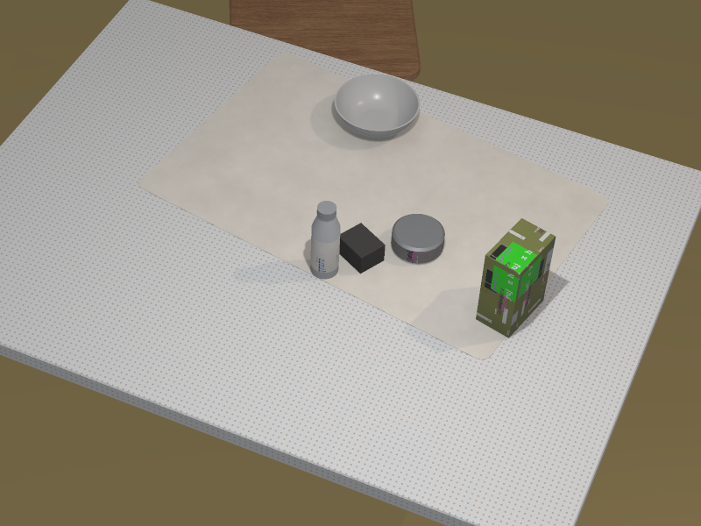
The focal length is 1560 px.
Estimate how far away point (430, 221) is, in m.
2.504
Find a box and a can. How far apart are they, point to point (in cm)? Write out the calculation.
Box: pixel (361, 248), depth ≈ 245.3 cm
Can: pixel (417, 238), depth ≈ 247.6 cm
Difference in the image plane ≈ 9.1 cm
Depth difference = 247.6 - 245.3 = 2.3 cm
Distance = sqrt(difference in the image plane^2 + depth difference^2) = sqrt(9.1^2 + 2.3^2) = 9.4 cm
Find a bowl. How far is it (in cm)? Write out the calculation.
Location: (377, 105)
Edges: (335, 106), (419, 106)
Apparent size = 419 - 335 = 84 px
Real size ≈ 14.6 cm
Distance = focal length * real size / apparent size = 1560 * 14.6 / 84 = 271.1 cm
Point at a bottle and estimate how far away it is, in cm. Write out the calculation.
Location: (325, 241)
Edges: (311, 239), (339, 240)
Apparent size = sqrt((339 - 311)^2 + (240 - 239)^2) = 28 px
Real size ≈ 4.3 cm
Distance = focal length * real size / apparent size = 1560 * 4.3 / 28 = 239.6 cm
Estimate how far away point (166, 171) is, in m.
2.609
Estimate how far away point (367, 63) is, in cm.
358.3
